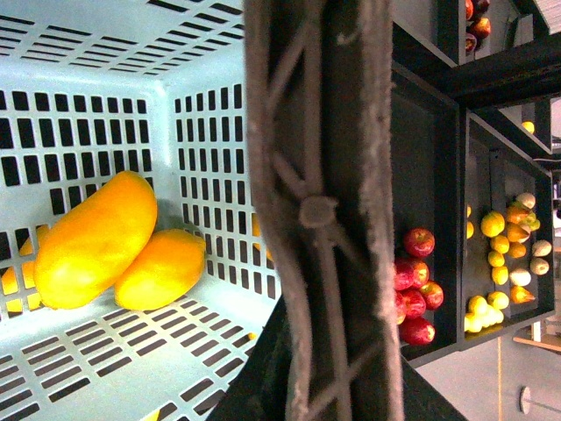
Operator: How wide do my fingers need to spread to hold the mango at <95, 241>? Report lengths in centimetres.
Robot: 6.0 cm
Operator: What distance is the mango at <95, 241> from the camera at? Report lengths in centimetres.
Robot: 24.1 cm
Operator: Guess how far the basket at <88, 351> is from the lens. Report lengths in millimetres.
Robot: 255 mm
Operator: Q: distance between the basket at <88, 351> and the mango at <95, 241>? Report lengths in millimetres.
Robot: 84 mm
